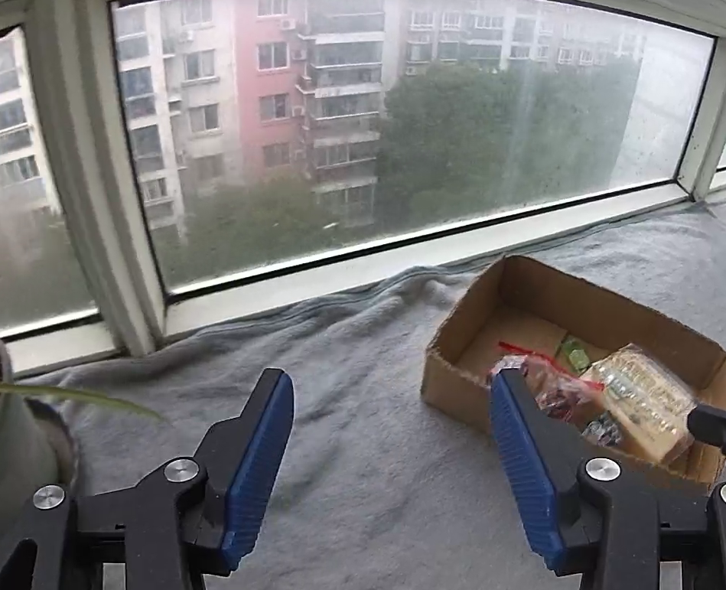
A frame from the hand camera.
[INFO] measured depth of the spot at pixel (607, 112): 527 millimetres.
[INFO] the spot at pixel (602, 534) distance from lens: 63 millimetres.
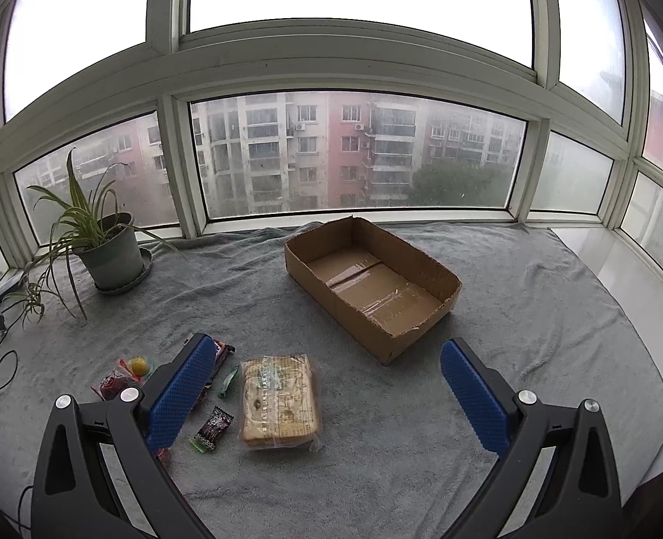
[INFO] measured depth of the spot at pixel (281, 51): 338 millimetres.
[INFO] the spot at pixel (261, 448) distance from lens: 228 millimetres.
